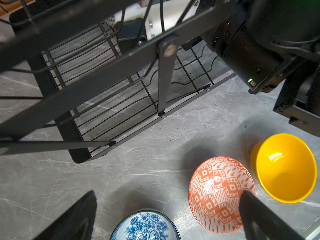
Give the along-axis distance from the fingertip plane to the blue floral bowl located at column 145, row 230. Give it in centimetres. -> 9.8 cm
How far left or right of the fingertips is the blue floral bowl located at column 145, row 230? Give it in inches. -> left by 1.6 in
